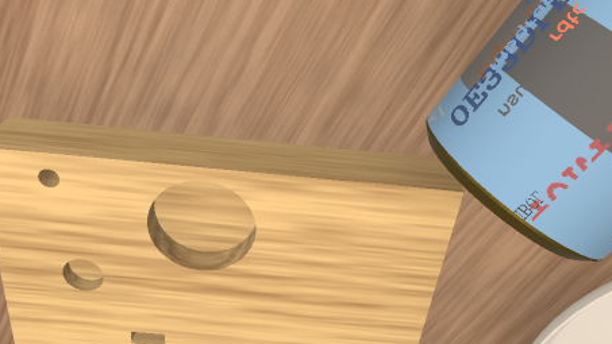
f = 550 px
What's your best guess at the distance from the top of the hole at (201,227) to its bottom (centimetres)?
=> 1.3 centimeters.
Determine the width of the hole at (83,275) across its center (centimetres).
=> 1.7 centimeters.
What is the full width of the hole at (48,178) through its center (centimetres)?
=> 0.8 centimeters.
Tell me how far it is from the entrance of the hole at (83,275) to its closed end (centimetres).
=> 0.7 centimeters.
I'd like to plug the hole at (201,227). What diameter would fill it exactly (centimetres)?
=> 4.3 centimeters.
